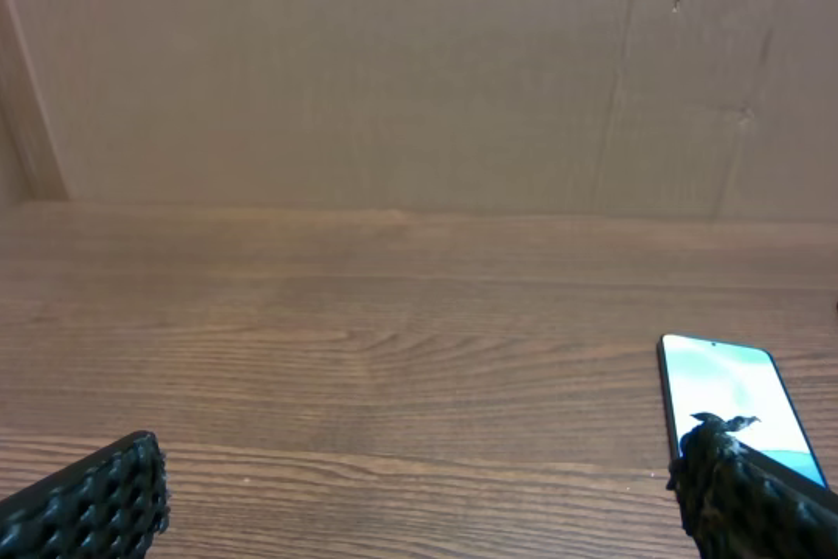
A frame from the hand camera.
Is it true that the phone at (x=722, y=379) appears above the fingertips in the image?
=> yes
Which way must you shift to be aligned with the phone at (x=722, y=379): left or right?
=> right
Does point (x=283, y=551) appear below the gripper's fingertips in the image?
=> yes
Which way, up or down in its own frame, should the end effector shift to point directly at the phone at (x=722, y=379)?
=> down
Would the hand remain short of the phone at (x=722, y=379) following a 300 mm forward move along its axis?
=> no
